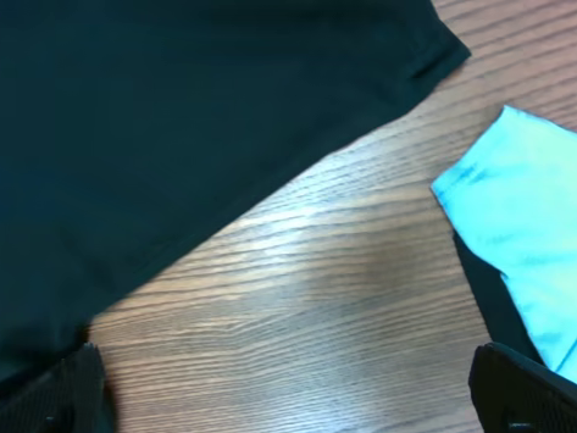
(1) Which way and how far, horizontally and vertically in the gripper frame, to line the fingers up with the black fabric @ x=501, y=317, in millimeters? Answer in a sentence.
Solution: The in-plane displacement from the gripper axis to the black fabric @ x=501, y=317 amounts to 143 mm right and 98 mm down.
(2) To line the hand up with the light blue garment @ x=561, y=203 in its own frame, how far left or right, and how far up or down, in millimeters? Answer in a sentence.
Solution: The gripper should go 172 mm right and 23 mm down.
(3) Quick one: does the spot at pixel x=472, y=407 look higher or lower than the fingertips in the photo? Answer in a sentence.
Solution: In the photo, the spot at pixel x=472, y=407 appears lower than the fingertips.
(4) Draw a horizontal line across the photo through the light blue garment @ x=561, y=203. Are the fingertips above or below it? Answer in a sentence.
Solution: In the photo, the fingertips are below the light blue garment @ x=561, y=203.
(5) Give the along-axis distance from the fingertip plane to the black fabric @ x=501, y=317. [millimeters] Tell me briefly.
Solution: 140 mm or so.
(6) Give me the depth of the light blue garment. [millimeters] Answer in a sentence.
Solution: The light blue garment sits about 246 mm away.
